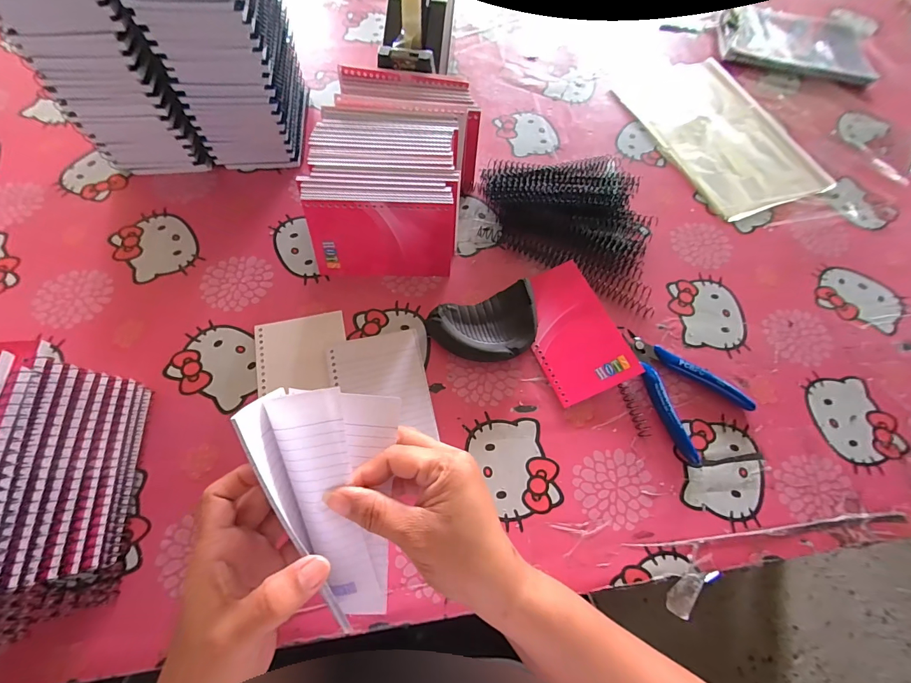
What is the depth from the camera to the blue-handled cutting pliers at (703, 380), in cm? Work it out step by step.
Edge pixels: (627, 331), (700, 466)
Physical size across the line of sight ~ 14.0 cm
Size in pixels = sqrt((700 - 627)**2 + (466 - 331)**2) = 153 px
Focal length ~ 390 px
Distance = focal length * physical size / size in pixels = 390 * 14.0 / 153 = 35.7 cm
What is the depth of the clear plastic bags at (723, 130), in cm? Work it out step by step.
Edge pixels: (612, 88), (834, 185)
Physical size across the line of sight ~ 31.6 cm
Size in pixels = sqrt((834 - 612)**2 + (185 - 88)**2) = 242 px
Distance = focal length * physical size / size in pixels = 390 * 31.6 / 242 = 50.9 cm
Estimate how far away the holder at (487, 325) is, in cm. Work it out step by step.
Edge pixels: (427, 335), (533, 302)
Physical size across the line of sight ~ 10.2 cm
Size in pixels = sqrt((533 - 427)**2 + (335 - 302)**2) = 111 px
Distance = focal length * physical size / size in pixels = 390 * 10.2 / 111 = 35.8 cm
